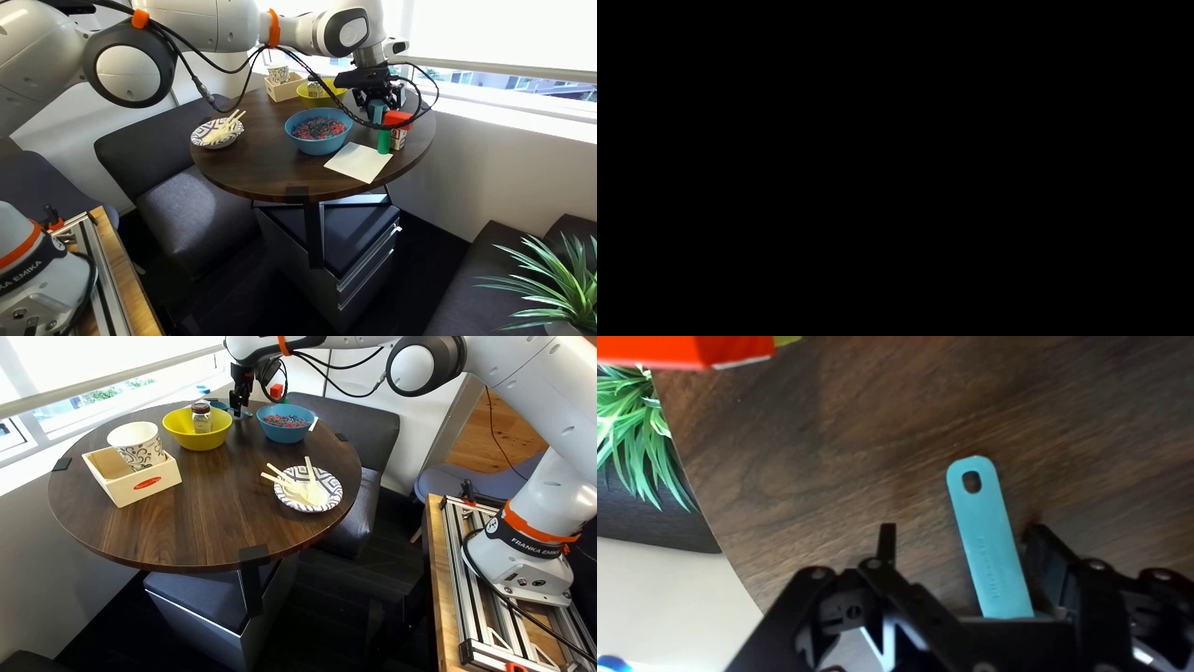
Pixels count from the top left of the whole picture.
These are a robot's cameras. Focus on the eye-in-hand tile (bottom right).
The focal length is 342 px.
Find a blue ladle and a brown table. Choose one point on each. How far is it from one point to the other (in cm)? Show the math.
Blue ladle: at (991, 541), depth: about 15.7 cm
Brown table: at (821, 476), depth: about 17.2 cm
Gap in the image plane: about 8.7 cm
Depth gap = 17.2 - 15.7 = 1.5 cm
Straight-line distance = sqrt(gap in the image plane^2 + depth gap^2) = sqrt(8.7^2 + 1.5^2) = 8.8 cm
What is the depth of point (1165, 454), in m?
0.142
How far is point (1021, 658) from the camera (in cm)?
8.2
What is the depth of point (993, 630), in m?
0.092
